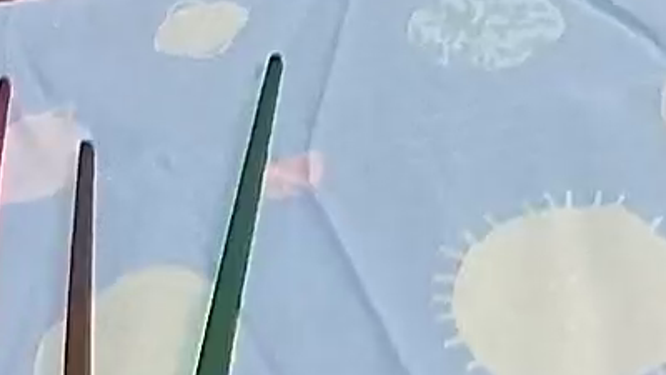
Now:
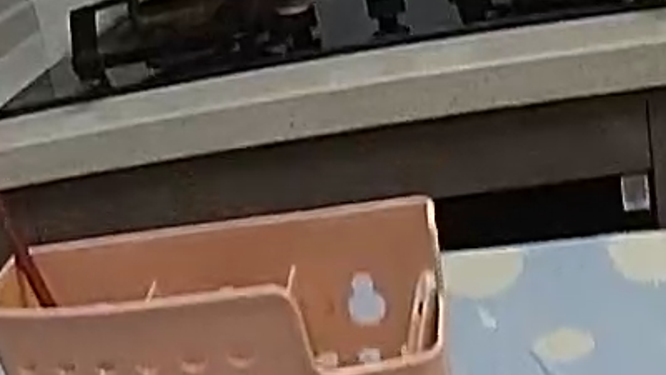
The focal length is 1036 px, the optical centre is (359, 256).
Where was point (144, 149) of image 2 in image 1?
out of view
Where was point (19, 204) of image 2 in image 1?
out of view
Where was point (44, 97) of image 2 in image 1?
out of view
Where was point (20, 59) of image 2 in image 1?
out of view
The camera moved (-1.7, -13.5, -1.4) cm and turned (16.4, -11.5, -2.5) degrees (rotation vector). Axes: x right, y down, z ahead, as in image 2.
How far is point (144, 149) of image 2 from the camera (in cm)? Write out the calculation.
Match in image 1: out of view, so can't triangulate
Depth ≈ 92.9 cm
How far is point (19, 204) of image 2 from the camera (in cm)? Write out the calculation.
Match in image 1: out of view, so can't triangulate
Depth ≈ 97.7 cm
